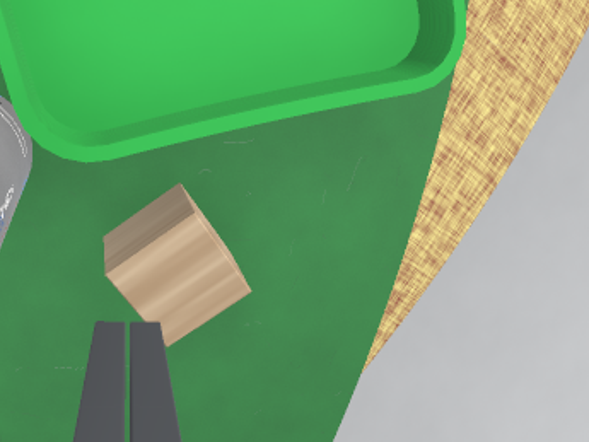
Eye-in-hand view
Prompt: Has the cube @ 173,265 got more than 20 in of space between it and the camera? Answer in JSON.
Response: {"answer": false}

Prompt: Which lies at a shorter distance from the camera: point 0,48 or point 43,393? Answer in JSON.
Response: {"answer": "point 0,48"}

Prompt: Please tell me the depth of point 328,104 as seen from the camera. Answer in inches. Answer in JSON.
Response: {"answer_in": 8.2}

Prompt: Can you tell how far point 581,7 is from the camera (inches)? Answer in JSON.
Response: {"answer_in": 10.5}

